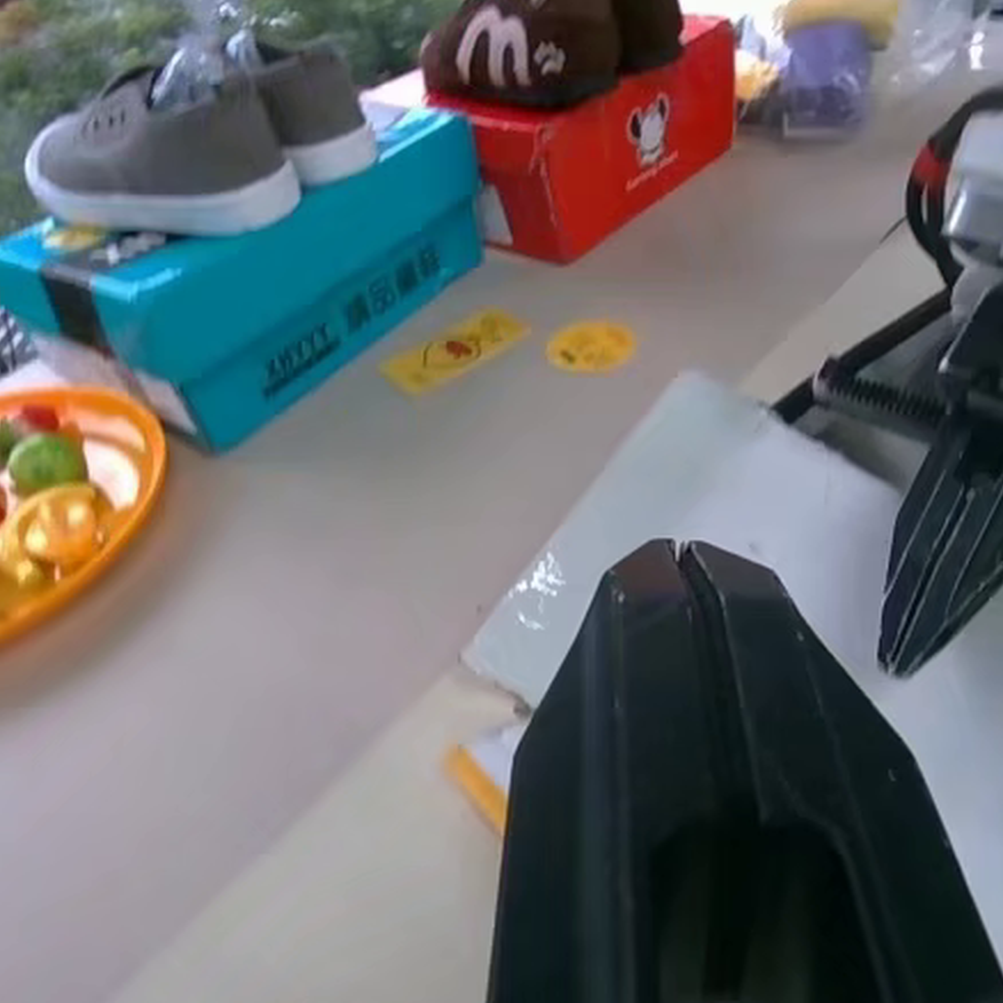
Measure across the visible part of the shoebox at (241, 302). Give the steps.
Physical size ~ 24.1 cm
Edge pixels: (49, 360), (477, 233)
Size in the image = sqrt((477 - 49)**2 + (360 - 233)**2) = 446 px
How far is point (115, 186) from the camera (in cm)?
42.0
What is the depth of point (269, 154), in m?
0.416
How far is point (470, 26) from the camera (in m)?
0.489
